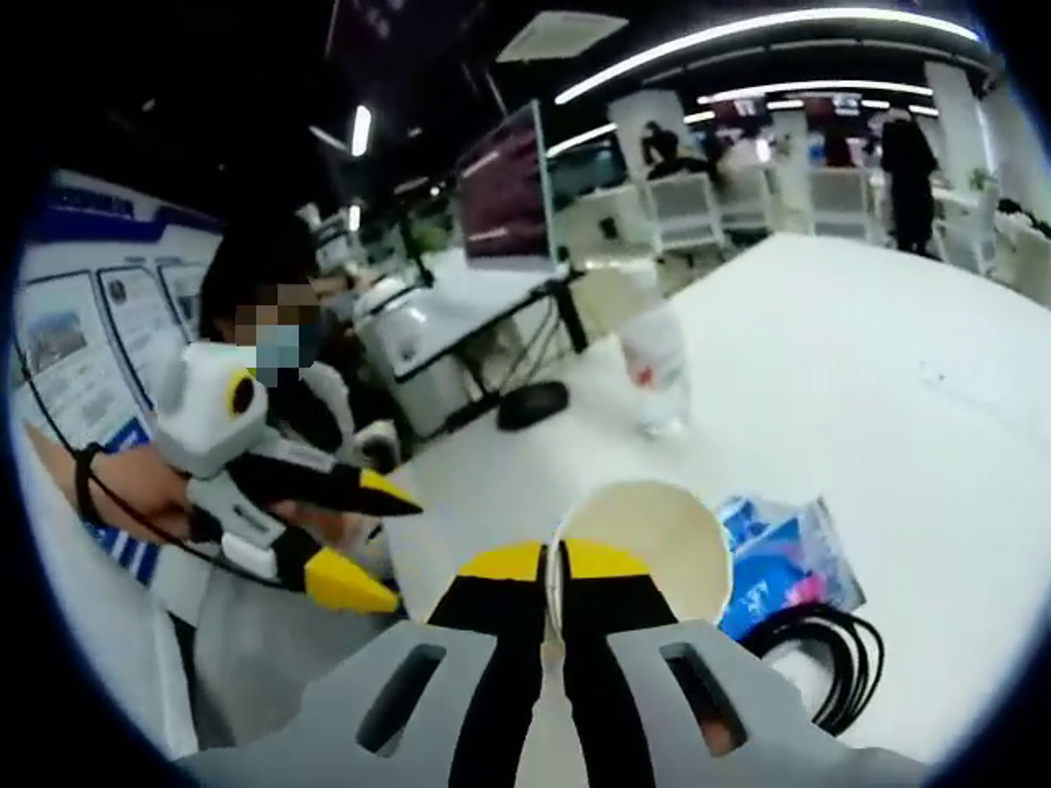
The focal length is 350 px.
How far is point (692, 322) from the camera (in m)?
0.518
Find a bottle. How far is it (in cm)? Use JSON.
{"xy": [651, 337], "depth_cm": 28.4}
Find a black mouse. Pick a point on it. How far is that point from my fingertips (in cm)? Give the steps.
Where the fingertips would meet: at (570, 526), depth ≈ 12.8 cm
Black mouse: at (531, 403), depth ≈ 43.5 cm
Forward = object depth - fingertip depth = 43.5 - 12.8 = 30.7 cm
Right of the fingertips ≈ -2.4 cm
Down from the fingertips ≈ -3.2 cm
Total distance = √(forward² + right² + down²) = √(30.7² + (-2.4)² + (-3.2)²) = 31.0 cm
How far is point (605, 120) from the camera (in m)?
3.349
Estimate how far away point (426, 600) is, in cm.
25.8
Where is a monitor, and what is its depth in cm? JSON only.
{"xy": [501, 176], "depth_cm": 46.6}
